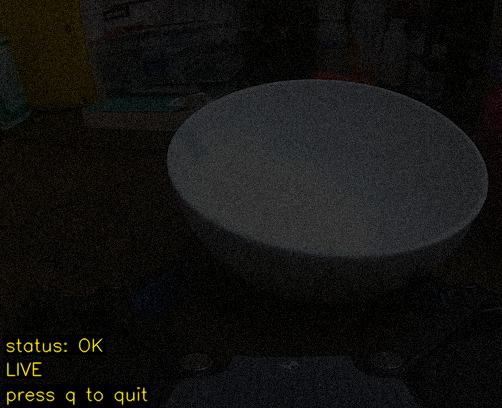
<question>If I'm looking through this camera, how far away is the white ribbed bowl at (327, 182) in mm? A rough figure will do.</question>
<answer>170 mm</answer>
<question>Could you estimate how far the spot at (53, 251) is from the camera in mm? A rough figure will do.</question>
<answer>176 mm</answer>
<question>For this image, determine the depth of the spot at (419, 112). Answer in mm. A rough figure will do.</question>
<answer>142 mm</answer>
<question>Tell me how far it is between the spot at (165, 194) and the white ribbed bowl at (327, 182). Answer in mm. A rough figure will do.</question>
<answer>108 mm</answer>
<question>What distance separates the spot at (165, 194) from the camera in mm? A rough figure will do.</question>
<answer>213 mm</answer>
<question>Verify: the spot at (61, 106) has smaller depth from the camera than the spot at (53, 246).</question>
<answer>no</answer>
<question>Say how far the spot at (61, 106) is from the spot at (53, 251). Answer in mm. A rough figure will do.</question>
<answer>265 mm</answer>
